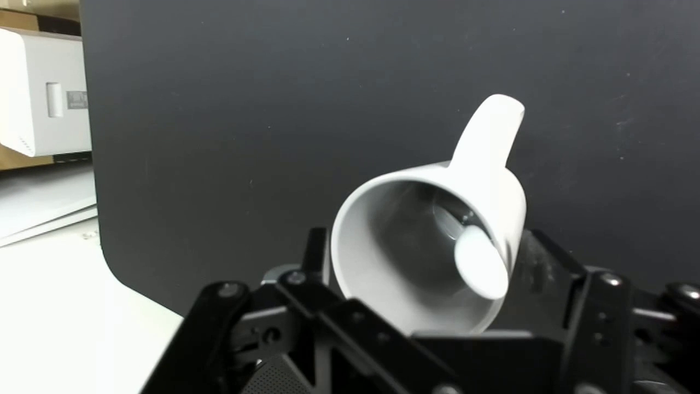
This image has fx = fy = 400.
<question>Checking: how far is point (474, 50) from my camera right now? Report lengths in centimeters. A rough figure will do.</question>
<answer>about 27 cm</answer>
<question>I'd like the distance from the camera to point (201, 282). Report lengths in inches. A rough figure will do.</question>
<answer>about 19 in</answer>
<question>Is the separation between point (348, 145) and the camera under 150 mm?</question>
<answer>no</answer>
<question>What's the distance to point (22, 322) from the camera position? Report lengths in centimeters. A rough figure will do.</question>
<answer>about 109 cm</answer>
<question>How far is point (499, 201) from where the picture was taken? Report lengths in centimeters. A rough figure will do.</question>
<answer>about 18 cm</answer>
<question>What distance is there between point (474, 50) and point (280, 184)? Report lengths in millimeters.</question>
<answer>about 206 mm</answer>
